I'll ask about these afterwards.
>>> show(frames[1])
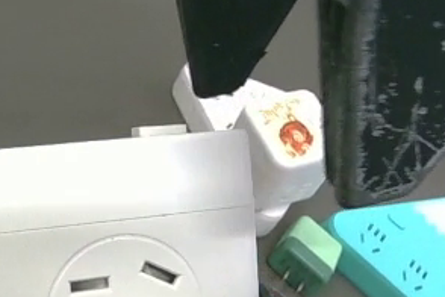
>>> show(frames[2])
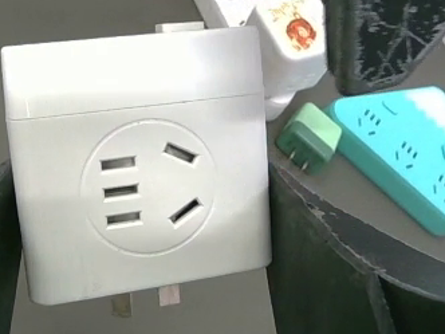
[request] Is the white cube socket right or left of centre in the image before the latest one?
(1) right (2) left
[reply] 2
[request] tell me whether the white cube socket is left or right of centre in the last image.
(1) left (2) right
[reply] 1
